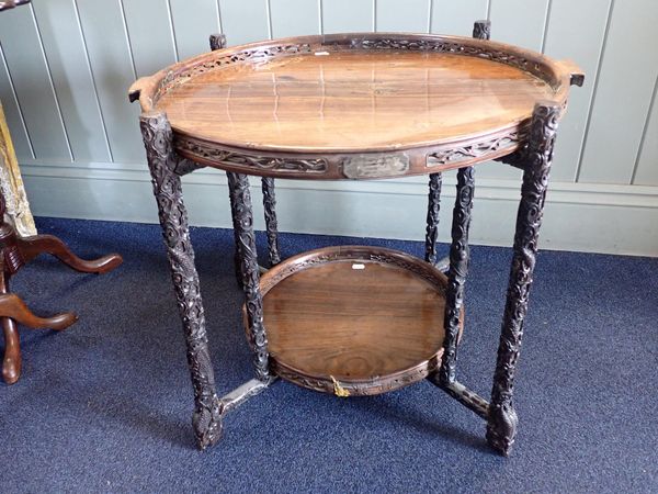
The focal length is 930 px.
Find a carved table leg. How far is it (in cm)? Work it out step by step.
Position in the image: (520, 276)
Opposite edges: (497, 447), (546, 104)
Apparent size = √((546 − 497)² + (447 − 104)²) = 346 px
Real size ≈ 55.4 cm
Distance from the camera = focal length × real size ÷ apparent size = 930 × 55.4 ÷ 346 = 148.9 cm
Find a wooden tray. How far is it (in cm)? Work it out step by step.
Position in the image: (354, 102)
Opposite edges: (147, 112), (565, 96)
Apparent size = √((565 − 147)² + (112 − 96)²) = 418 px
Real size ≈ 67.6 cm
Distance from the camera = focal length × real size ÷ apparent size = 930 × 67.6 ÷ 418 = 150.4 cm
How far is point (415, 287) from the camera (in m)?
1.954
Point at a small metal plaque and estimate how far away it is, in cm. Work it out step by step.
Position in the image: (375, 166)
Opposite edges: (342, 167), (408, 164)
Apparent size = √((408 − 342)² + (167 − 164)²) = 66 px
Real size ≈ 9.4 cm
Distance from the camera = focal length × real size ÷ apparent size = 930 × 9.4 ÷ 66 = 132.5 cm
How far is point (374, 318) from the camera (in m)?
1.865
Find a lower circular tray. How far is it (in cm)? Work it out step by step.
Position in the image: (353, 318)
Opposite edges: (265, 318), (441, 321)
Apparent size = √((441 − 265)² + (321 − 318)²) = 176 px
Real size ≈ 35.3 cm
Distance from the camera = focal length × real size ÷ apparent size = 930 × 35.3 ÷ 176 = 186.5 cm
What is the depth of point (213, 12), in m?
2.190
